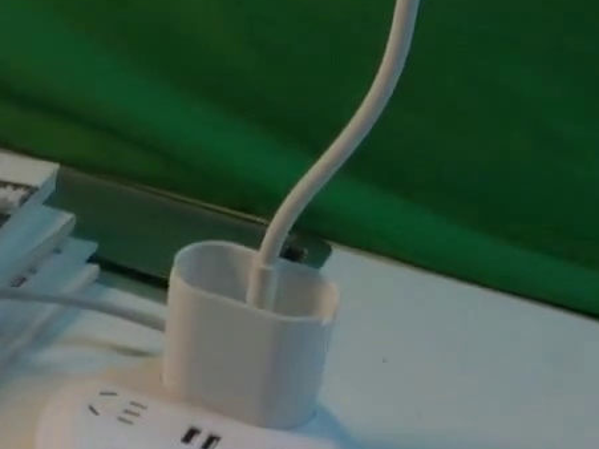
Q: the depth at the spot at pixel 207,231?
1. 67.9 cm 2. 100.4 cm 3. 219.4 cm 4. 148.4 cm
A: 1
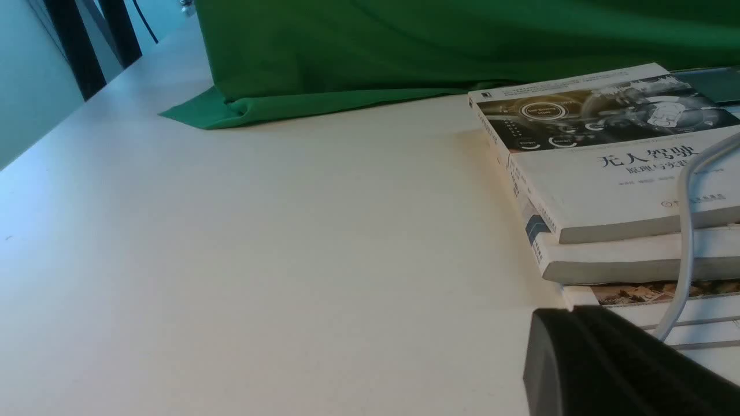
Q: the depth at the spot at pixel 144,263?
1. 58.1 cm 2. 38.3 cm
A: 2
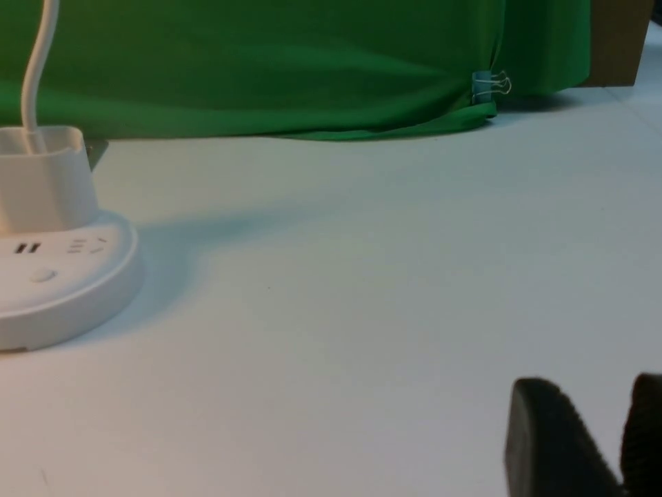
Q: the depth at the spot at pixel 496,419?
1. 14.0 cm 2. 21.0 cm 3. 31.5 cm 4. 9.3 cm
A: 3
